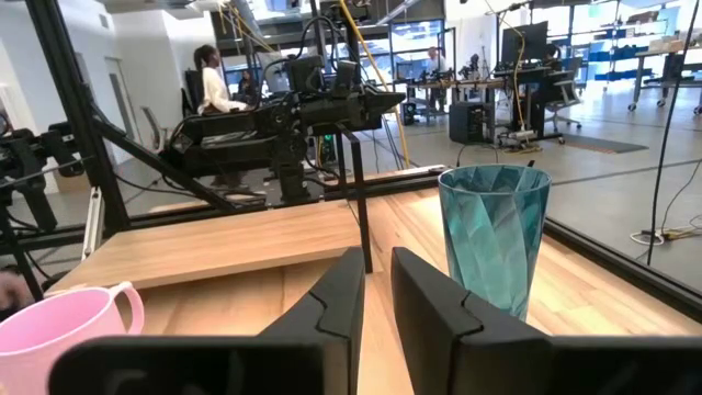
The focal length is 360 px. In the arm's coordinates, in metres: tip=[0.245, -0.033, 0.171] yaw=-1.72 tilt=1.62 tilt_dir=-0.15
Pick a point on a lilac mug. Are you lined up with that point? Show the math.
Lilac mug: at (74, 317)
Going straight down, the gripper lands: below the image
Gap right in the image ≈ -0.282 m
Gap up in the image ≈ 0.180 m
Image right, in the arm's axes = (cos(yaw), sin(yaw)) = (cos(-1.72), sin(-1.72)) = (-0.149, -0.989)
Image up, in the arm's axes = (-sin(yaw), cos(yaw)) = (0.989, -0.149)
Move = gap right × image right + gap up × image up = -0.282 × (-0.149, -0.989) + 0.180 × (0.989, -0.149) = (0.220, 0.252) m
Goal = tip + move = (0.245, -0.033) + (0.220, 0.252) = (0.465, 0.219) m
Length of the move = √(0.220² + 0.252²) = 0.335 m
Lined up (within 0.02 m)? 0.335 ≥ 0.02, so no
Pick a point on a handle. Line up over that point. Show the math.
Handle: at (123, 286)
Going straight down, the gripper lands: below the image
Gap right in the image ≈ -0.249 m
Gap up in the image ≈ 0.209 m
Image right, in the arm's axes = (cos(yaw), sin(yaw)) = (cos(-1.72), sin(-1.72)) = (-0.149, -0.989)
Image up, in the arm's axes = (-sin(yaw), cos(yaw)) = (0.989, -0.149)
Move = gap right × image right + gap up × image up = -0.249 × (-0.149, -0.989) + 0.209 × (0.989, -0.149) = (0.244, 0.215) m
Goal = tip + move = (0.245, -0.033) + (0.244, 0.215) = (0.489, 0.182) m
Length of the move = √(0.244² + 0.215²) = 0.325 m
Already lined up (within 0.02 m)? 0.325 ≥ 0.02, so no
